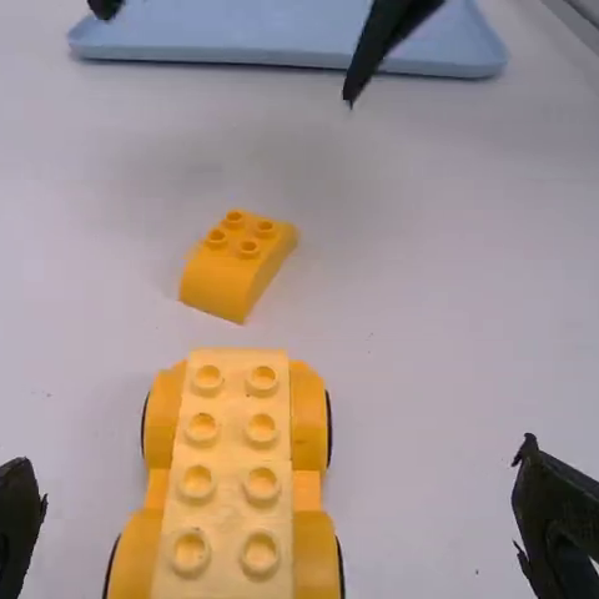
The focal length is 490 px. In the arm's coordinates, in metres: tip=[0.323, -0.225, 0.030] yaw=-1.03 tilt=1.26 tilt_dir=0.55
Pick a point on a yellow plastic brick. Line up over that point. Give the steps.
Yellow plastic brick: at (236, 261)
Where the gripper would land: (281, 537)
Gap right in the picture ≈ -0.018 m
Gap up in the picture ≈ 0.122 m
Picture right, in the arm's axes = (cos(yaw), sin(yaw)) = (cos(-1.03), sin(-1.03)) = (0.515, -0.857)
Picture up, in the arm's axes = (-sin(yaw), cos(yaw)) = (0.857, 0.515)
Move = gap right × picture right + gap up × picture up = -0.018 × (0.515, -0.857) + 0.122 × (0.857, 0.515) = (0.095, 0.078) m
Goal = tip + move = (0.323, -0.225) + (0.095, 0.078) = (0.418, -0.147) m
Distance to move = √(0.095² + 0.078²) = 0.123 m
Lined up to begin with (within 0.02 m)? 0.123 ≥ 0.02, so no
